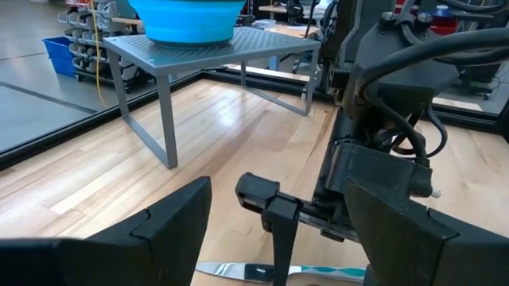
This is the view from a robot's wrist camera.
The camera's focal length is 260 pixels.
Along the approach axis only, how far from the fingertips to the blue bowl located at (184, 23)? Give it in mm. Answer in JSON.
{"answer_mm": 291}
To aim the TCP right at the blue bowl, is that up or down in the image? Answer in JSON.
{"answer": "up"}
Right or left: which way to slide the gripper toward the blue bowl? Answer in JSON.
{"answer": "left"}
